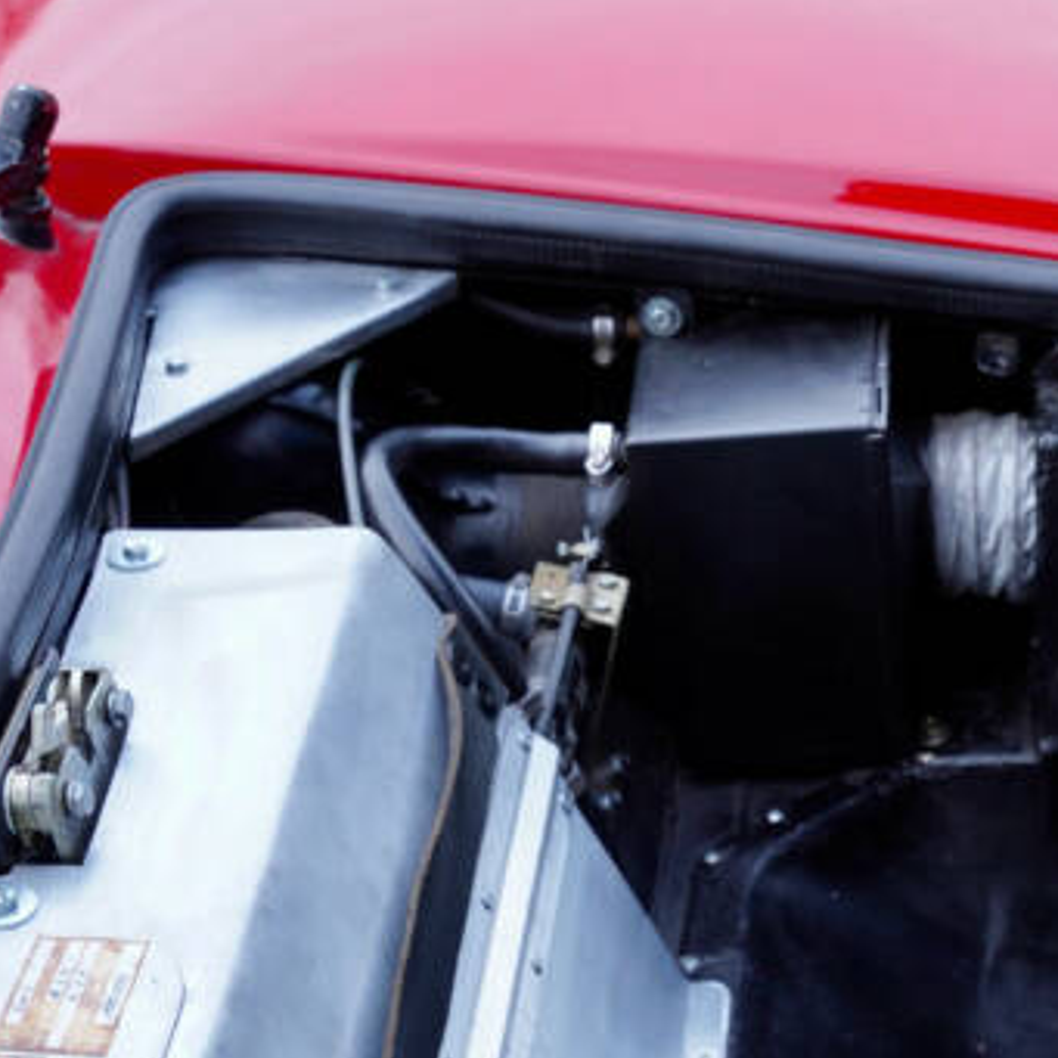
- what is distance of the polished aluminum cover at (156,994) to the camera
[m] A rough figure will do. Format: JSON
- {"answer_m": 1.91}
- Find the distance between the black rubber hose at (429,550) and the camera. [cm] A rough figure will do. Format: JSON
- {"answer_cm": 224}
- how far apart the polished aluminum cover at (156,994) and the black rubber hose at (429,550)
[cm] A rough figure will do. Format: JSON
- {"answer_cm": 42}
